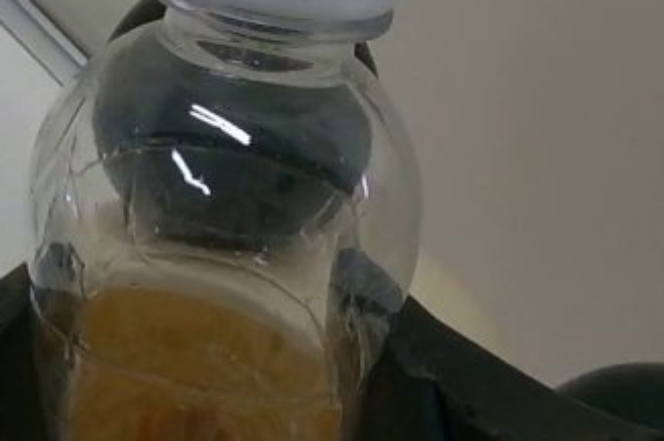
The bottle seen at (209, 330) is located 36 mm from the end effector's fingertips.
